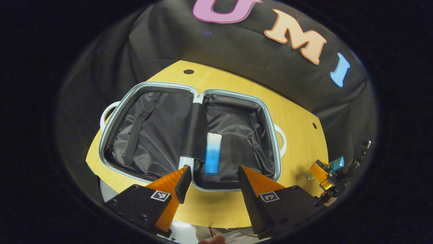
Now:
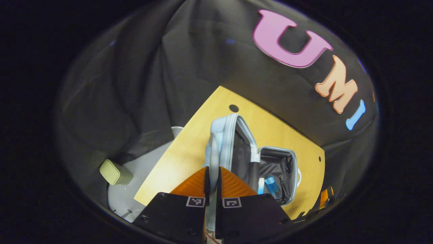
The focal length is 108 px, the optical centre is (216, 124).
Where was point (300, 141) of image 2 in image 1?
[280, 102]
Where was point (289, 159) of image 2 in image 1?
[259, 111]
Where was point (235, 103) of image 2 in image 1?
[192, 68]
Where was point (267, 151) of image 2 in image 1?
[218, 98]
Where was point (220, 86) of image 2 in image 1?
[179, 60]
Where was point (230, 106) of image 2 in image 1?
[185, 71]
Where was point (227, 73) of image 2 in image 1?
[181, 47]
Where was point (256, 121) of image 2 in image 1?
[214, 81]
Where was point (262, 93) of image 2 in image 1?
[217, 55]
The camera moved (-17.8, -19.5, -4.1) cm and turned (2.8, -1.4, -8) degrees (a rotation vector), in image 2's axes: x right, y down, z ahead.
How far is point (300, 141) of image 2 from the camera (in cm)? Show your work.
Same point in image 1: (280, 102)
Lens distortion: too large to triangulate
Depth by eye ≈ 56.8 cm
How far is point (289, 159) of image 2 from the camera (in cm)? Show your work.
Same point in image 1: (259, 111)
Lens distortion: too large to triangulate
Depth by eye ≈ 40.2 cm
